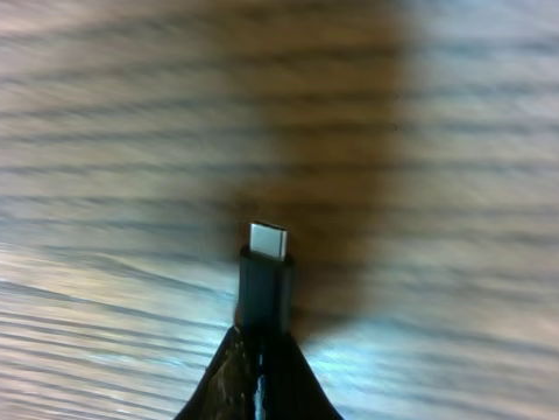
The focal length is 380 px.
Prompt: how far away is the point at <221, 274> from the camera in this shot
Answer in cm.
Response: About 9.1cm

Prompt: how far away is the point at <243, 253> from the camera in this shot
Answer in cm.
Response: About 8.7cm

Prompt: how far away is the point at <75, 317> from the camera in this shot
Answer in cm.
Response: About 10.3cm

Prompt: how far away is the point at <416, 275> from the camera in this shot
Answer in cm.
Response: About 8.6cm

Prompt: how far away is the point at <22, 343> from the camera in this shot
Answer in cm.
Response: About 10.9cm

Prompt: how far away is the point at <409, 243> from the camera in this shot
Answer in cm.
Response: About 8.3cm

